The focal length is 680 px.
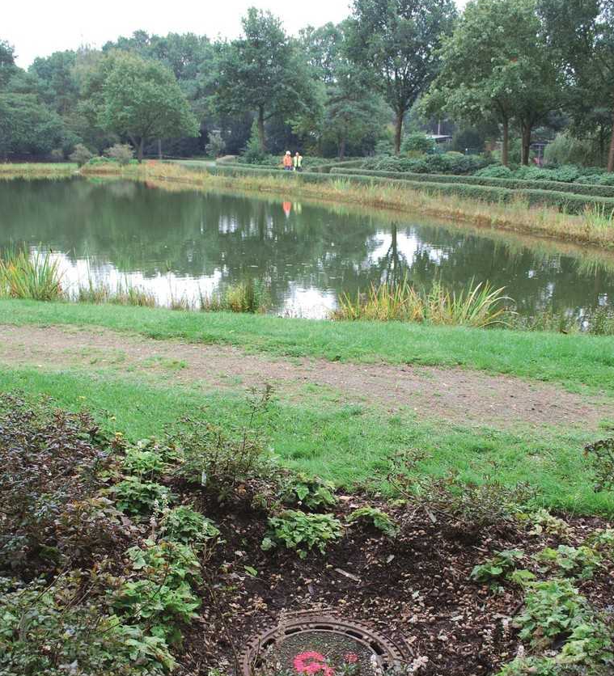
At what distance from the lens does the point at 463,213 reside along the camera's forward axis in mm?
22666

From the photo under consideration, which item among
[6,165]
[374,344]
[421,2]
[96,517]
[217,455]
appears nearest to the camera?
[96,517]

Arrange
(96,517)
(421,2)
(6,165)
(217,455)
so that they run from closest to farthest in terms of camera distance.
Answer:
(96,517) < (217,455) < (421,2) < (6,165)

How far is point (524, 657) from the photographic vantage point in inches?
102

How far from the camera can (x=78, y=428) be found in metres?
3.81

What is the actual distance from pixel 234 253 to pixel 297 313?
6.19 m

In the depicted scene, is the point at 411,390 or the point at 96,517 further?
the point at 411,390

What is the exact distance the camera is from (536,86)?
2878 centimetres

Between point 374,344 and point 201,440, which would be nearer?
point 201,440

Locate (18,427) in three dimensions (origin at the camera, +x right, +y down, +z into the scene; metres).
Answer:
(-1.51, 0.47, 3.55)

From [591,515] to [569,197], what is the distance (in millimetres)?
18665

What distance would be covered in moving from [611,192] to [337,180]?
1265 cm

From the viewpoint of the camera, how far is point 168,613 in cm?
277

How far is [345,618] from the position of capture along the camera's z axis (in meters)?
3.03

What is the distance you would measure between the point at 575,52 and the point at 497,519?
30.0 m

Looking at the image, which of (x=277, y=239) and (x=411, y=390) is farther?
(x=277, y=239)

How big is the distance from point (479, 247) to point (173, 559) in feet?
50.2

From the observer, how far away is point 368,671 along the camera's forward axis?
2.63 m

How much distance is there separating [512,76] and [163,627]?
96.1 feet

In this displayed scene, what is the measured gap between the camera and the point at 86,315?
8.22 metres

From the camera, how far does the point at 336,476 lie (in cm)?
415

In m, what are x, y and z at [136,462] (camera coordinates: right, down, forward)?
(-0.98, 0.71, 3.87)

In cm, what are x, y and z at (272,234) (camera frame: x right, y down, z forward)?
(-100, -298, 1941)
